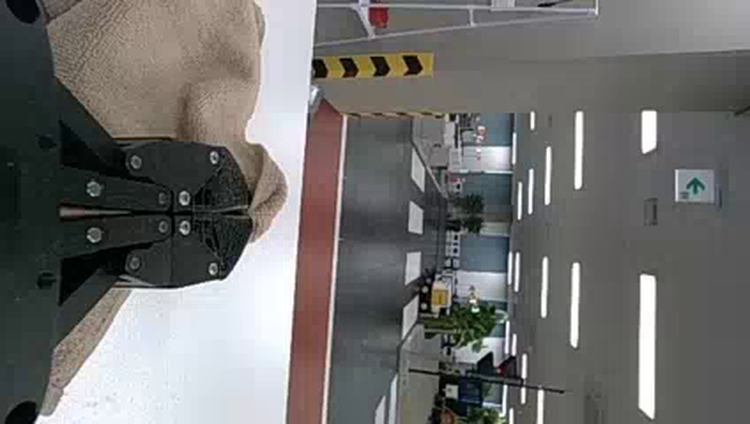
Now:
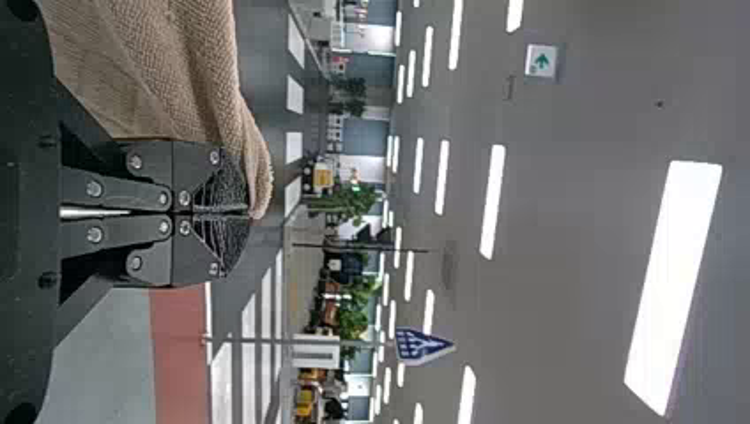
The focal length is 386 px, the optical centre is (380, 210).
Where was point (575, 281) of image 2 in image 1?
out of view
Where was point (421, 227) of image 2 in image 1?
[553, 359]
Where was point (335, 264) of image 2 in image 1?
[451, 390]
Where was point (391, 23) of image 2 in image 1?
[508, 144]
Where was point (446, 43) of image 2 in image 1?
[570, 163]
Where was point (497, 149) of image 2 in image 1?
[646, 277]
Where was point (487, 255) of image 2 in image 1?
[649, 413]
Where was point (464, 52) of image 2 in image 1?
[590, 172]
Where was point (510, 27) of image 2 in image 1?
[645, 148]
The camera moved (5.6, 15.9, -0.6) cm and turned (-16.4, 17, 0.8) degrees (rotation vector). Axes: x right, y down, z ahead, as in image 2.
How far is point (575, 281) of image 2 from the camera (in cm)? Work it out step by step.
In image 1: out of view, so can't triangulate
Depth ≈ 269.0 cm
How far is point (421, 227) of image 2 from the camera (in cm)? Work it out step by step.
In image 1: (553, 359)
Lens distortion: small
Corrected for the turn = (553, 359) rotated by (16.4, -17, -0.8) degrees = (423, 233)
Parallax in y = 233 − 227 = 6 px, too small to triangulate
Depth ≈ 834.3 cm
